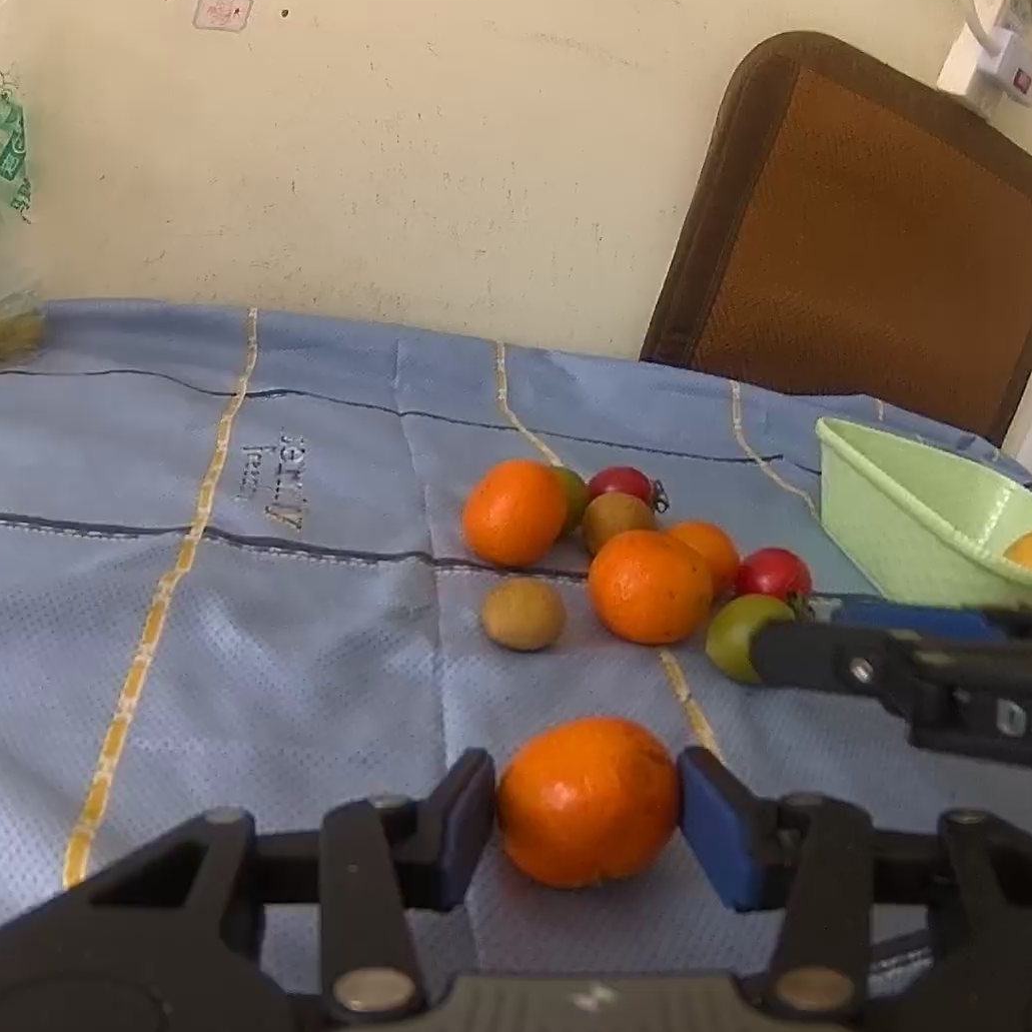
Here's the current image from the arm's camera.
The orange mandarin located at (588, 802): how wide?
3.4 cm
Please tell me the depth of the orange mandarin located at (588, 802) as seen from the camera.
13.1 cm
How much distance lies between the blue cloth located at (75, 557) and the orange mandarin located at (588, 802), point to point?
17.7 cm
